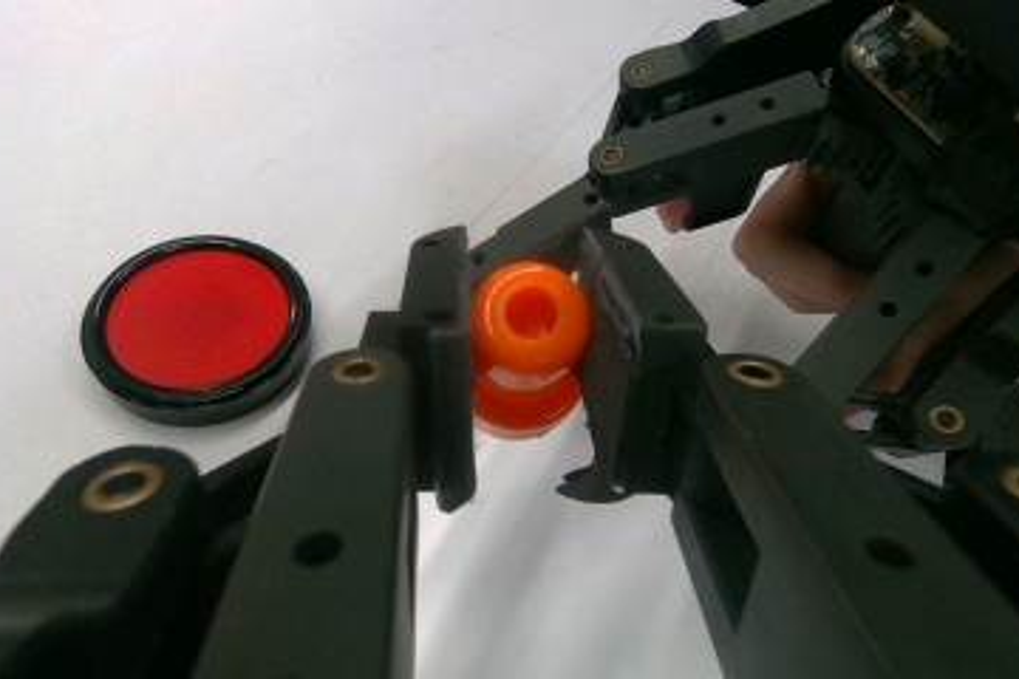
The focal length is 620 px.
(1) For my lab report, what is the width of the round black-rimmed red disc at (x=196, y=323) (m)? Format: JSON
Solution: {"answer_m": 0.067}
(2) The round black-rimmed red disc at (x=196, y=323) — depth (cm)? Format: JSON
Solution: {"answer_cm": 19.4}
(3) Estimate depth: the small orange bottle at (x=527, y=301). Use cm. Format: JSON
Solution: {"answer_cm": 10.6}
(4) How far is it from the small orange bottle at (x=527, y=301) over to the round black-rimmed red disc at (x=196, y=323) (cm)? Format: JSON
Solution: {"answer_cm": 13.2}
